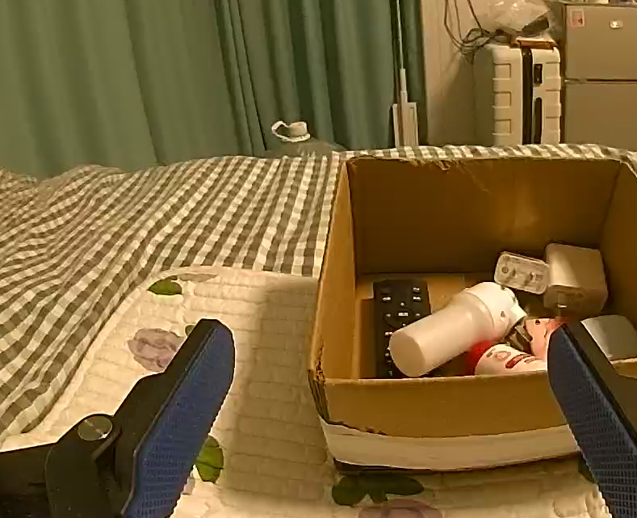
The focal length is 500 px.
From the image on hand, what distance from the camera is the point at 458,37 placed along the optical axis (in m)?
1.961

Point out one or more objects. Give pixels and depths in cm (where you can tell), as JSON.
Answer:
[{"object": "white bottle", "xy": [456, 331], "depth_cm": 30.7}, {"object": "black remote", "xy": [400, 315]}, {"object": "open cardboard box", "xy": [480, 408], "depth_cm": 21.6}, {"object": "grey checked blanket", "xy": [28, 242], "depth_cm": 48.5}]

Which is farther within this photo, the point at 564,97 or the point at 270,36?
the point at 270,36

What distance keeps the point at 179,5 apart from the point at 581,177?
1.854 m

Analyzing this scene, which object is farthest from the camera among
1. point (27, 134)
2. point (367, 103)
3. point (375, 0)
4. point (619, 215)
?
point (367, 103)

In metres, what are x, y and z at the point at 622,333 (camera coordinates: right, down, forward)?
(0.208, 0.058, 0.297)

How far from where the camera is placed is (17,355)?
319 millimetres

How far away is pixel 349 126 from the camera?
7.497 ft

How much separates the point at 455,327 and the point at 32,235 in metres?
0.464

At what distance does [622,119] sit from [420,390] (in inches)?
75.49

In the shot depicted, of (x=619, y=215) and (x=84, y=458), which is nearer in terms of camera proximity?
(x=84, y=458)

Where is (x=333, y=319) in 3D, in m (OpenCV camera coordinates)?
(0.008, 0.034, 0.277)

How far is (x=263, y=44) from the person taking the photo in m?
2.177

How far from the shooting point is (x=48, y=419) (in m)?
0.282

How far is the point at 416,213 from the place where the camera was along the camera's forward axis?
1.215 feet

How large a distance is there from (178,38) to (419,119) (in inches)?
45.18

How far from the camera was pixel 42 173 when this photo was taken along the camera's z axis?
3.819 feet

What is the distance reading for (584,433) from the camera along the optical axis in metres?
0.089
